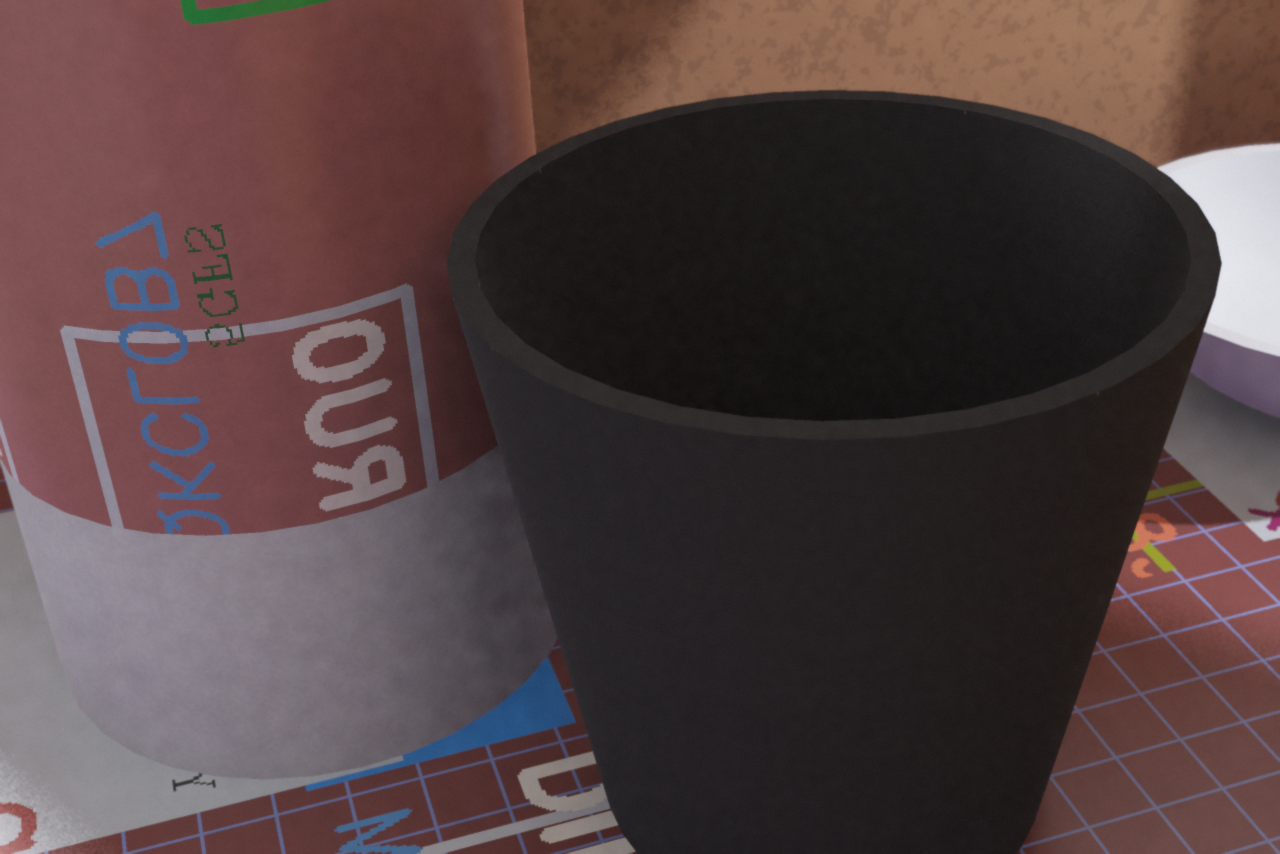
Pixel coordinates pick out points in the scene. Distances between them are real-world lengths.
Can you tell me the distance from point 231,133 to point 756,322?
7.6 centimetres

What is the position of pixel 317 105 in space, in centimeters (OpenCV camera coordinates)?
(-3.4, -3.4, 18.1)

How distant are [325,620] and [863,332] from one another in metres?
0.08

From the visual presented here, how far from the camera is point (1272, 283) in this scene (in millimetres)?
316

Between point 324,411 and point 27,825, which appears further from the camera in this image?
point 27,825

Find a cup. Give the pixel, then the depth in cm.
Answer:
[831,552], 15.8 cm

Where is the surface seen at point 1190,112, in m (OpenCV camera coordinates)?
(0.110, -0.063, 0.341)

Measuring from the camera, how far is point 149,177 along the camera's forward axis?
18.0cm

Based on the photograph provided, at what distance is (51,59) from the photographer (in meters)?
0.17

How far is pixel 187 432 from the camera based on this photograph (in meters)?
0.20

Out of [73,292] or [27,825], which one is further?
[27,825]

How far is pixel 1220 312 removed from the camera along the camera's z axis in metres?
0.31

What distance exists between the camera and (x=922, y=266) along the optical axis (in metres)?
0.22

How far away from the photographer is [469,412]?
0.695 ft

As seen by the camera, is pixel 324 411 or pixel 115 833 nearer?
pixel 324 411

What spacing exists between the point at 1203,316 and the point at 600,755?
8.8 centimetres

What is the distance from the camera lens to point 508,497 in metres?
0.22
